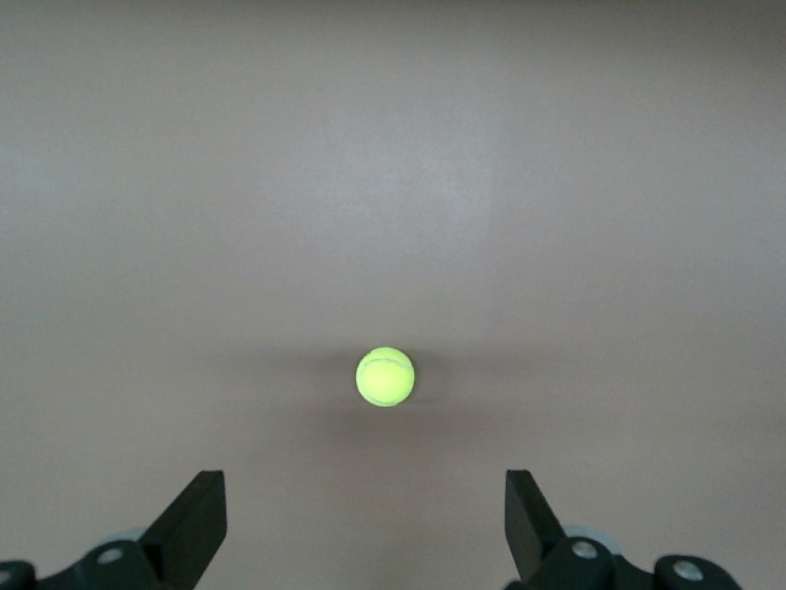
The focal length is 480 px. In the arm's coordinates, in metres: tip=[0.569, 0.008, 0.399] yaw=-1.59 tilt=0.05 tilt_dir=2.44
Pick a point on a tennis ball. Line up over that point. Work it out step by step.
Tennis ball: at (386, 371)
Going straight down, the gripper lands at: (398, 311)
Offset right in the picture ≈ -0.012 m
Offset up in the picture ≈ -0.052 m
Picture right, in the arm's axes = (cos(yaw), sin(yaw)) = (cos(-1.59), sin(-1.59)) = (-0.019, -1.000)
Picture up, in the arm's axes = (-sin(yaw), cos(yaw)) = (1.000, -0.019)
Move = offset right × picture right + offset up × picture up = -0.012 × (-0.019, -1.000) + (-0.052) × (1.000, -0.019) = (-0.052, 0.013) m
New position = tip + move = (0.569, 0.008) + (-0.052, 0.013) = (0.517, 0.021) m
Distance to move = √((-0.052)² + 0.013²) = 0.054 m
Lined up already (within 0.02 m)? 0.054 ≥ 0.02, so no
